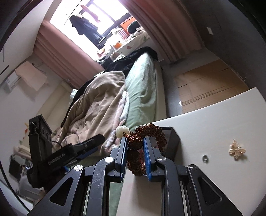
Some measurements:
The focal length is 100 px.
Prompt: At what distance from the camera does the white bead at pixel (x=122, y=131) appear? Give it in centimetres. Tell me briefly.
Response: It's roughly 14.1 centimetres from the lens.

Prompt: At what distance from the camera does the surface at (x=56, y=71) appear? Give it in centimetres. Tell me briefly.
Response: It's roughly 163.9 centimetres from the lens.

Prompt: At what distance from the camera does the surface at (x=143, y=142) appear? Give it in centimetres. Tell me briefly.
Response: It's roughly 11.8 centimetres from the lens.

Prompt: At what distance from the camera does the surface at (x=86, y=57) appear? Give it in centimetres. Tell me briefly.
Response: It's roughly 146.9 centimetres from the lens.

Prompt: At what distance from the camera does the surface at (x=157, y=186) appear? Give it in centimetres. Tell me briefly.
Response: It's roughly 19.2 centimetres from the lens.

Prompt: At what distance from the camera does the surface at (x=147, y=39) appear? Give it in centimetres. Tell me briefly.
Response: It's roughly 120.2 centimetres from the lens.

